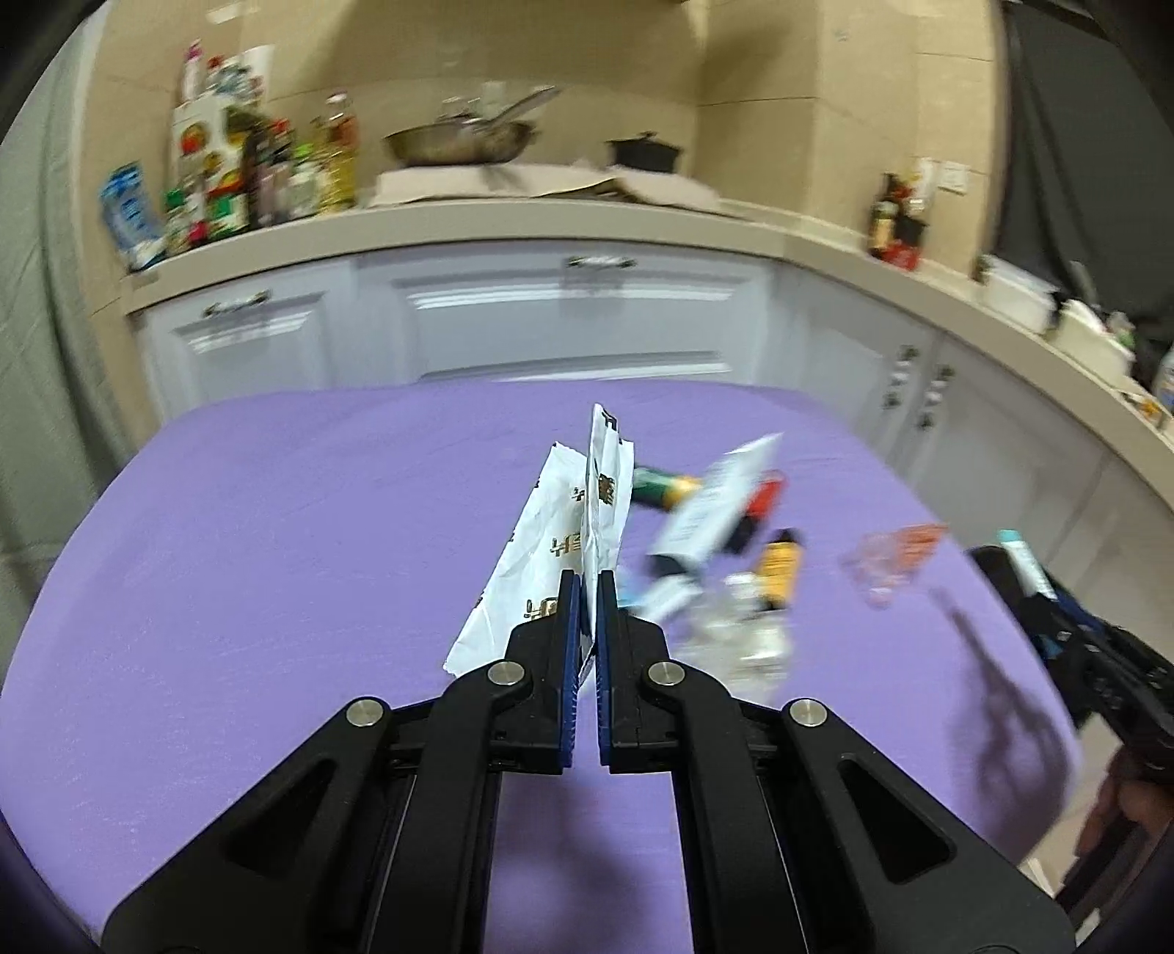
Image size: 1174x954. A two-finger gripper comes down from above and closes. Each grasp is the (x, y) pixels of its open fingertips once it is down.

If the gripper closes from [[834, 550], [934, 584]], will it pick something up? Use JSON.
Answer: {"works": true}

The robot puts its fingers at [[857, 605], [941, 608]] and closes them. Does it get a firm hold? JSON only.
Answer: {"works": false, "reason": "misses"}

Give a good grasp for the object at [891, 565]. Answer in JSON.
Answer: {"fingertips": [[841, 557], [937, 573]]}

